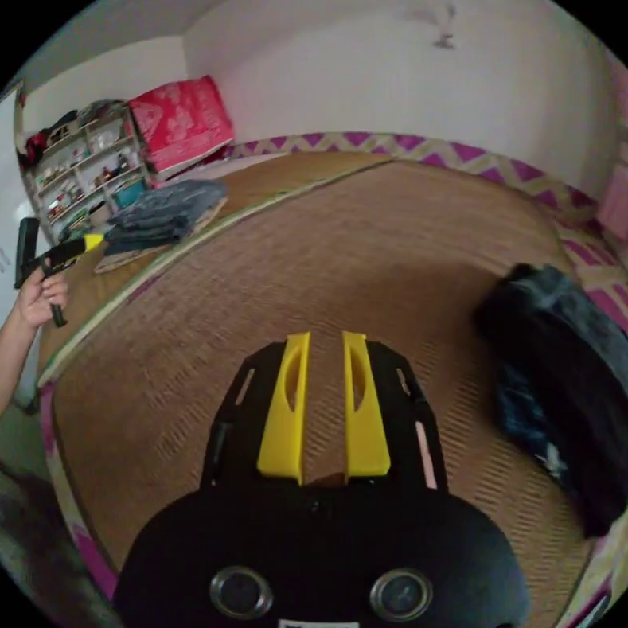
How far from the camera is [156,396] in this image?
0.288 m

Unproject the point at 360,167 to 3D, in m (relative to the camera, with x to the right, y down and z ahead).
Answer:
(0.272, -0.889, 1.196)

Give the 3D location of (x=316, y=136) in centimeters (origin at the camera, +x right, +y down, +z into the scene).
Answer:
(0.5, -175.4, 185.6)

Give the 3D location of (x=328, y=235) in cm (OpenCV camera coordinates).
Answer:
(3.7, -20.7, 58.2)

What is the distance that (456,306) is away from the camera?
1.189ft

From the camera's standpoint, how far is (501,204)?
801mm

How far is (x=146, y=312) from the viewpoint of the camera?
1.443 ft

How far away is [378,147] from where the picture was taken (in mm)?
1610

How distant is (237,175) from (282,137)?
3.821 feet

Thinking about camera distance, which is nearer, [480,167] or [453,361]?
[453,361]

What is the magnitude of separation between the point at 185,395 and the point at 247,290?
9.29 inches

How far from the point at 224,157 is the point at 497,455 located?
3513 millimetres

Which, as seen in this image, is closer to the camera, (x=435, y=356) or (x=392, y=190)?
(x=435, y=356)

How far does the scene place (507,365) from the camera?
0.745 feet

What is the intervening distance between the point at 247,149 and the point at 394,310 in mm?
3039

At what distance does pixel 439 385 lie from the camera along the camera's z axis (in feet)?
0.860

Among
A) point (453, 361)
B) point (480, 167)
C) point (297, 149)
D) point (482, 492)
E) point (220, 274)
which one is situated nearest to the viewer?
point (482, 492)

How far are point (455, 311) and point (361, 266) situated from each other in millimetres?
212

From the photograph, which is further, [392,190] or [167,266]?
[392,190]

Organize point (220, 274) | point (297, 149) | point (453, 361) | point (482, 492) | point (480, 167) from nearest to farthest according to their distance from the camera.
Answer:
point (482, 492), point (453, 361), point (220, 274), point (480, 167), point (297, 149)

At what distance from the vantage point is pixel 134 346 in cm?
36.8

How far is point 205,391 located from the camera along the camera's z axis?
0.292 metres

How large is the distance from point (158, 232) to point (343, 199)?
25.32 inches
